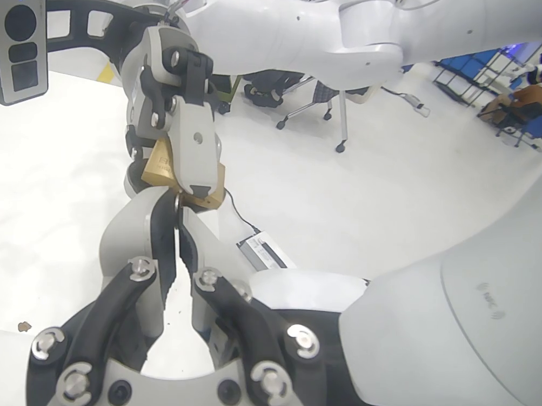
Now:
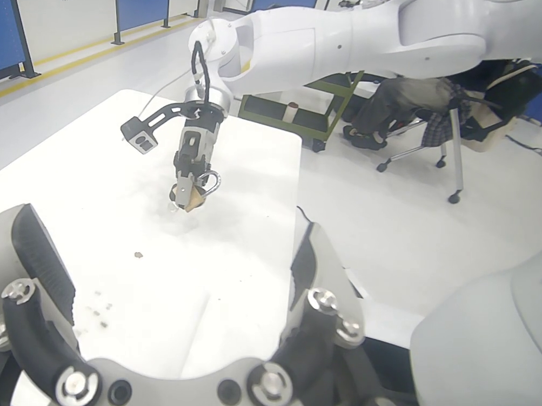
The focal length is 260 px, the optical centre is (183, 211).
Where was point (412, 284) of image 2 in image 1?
[315, 232]
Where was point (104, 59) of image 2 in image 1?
out of view
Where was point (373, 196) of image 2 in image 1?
[276, 154]
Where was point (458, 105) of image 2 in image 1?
hidden
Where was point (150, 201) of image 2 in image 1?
[31, 234]
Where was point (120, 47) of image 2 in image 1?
out of view
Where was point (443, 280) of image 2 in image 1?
[338, 224]
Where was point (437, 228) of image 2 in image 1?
[329, 177]
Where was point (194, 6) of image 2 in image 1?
out of view
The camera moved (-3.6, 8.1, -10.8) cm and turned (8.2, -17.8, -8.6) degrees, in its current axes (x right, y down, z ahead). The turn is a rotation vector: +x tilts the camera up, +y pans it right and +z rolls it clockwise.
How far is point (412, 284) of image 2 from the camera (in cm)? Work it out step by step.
In image 1: (315, 232)
Lens distortion: too large to triangulate
Depth ≈ 120.3 cm
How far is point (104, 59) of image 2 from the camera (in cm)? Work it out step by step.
In image 1: out of view, so can't triangulate
Depth ≈ 287.6 cm
